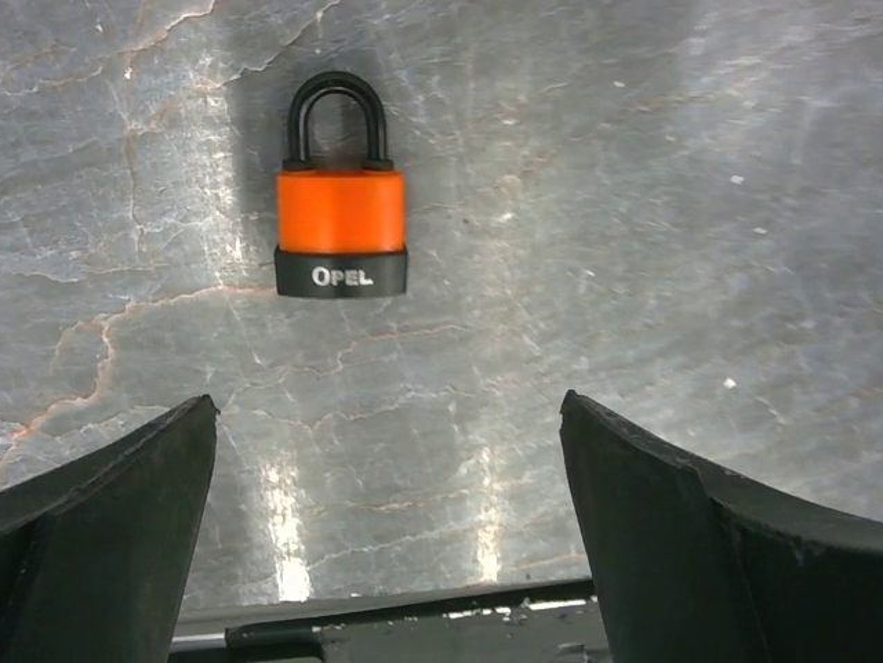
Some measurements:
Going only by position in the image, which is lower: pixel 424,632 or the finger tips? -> pixel 424,632
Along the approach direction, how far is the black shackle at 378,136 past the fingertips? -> roughly 9.4 centimeters
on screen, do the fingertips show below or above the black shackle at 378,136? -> below
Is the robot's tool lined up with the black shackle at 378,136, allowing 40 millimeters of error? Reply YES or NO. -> YES
